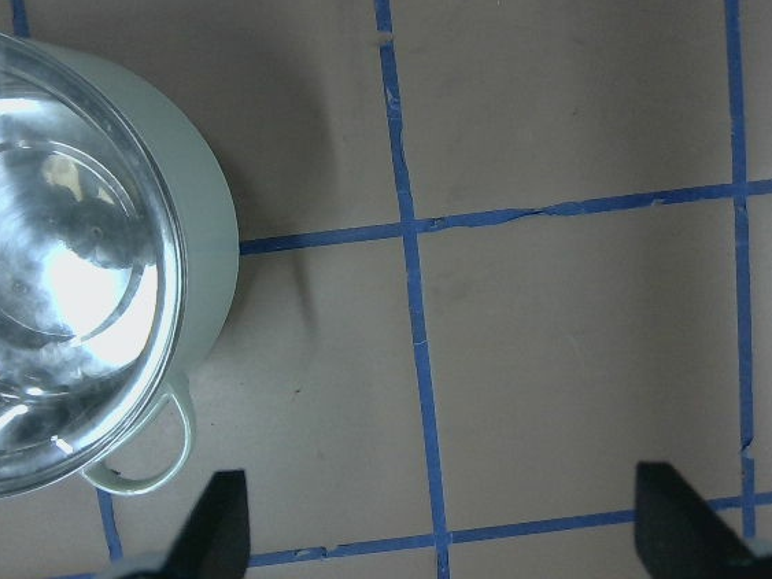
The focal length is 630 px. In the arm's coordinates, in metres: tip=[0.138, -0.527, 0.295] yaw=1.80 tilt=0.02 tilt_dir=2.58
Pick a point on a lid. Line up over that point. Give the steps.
Lid: at (65, 250)
Going straight down, the gripper lands at: (403, 298)
Error right in the picture: about -0.214 m
Error up in the picture: about 0.043 m
Picture right, in the arm's axes = (cos(yaw), sin(yaw)) = (cos(1.80), sin(1.80)) = (-0.227, 0.974)
Picture up, in the arm's axes = (-sin(yaw), cos(yaw)) = (-0.974, -0.227)
Move = error right * picture right + error up * picture up = -0.214 * (-0.227, 0.974) + 0.043 * (-0.974, -0.227) = (0.007, -0.218) m
New position = tip + move = (0.138, -0.527) + (0.007, -0.218) = (0.145, -0.745) m
Length of the move = sqrt(0.007^2 + (-0.218)^2) = 0.218 m
Lined up to begin with (within 0.02 m)? 0.218 >= 0.02, so no
